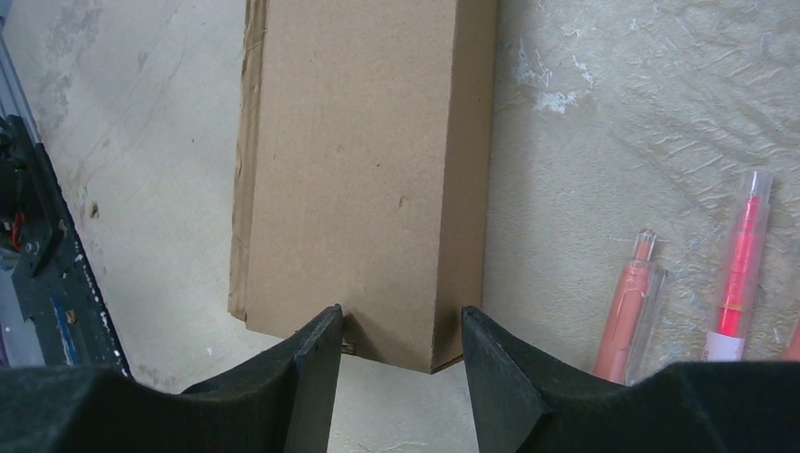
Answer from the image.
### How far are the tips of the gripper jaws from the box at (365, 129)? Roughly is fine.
7 cm

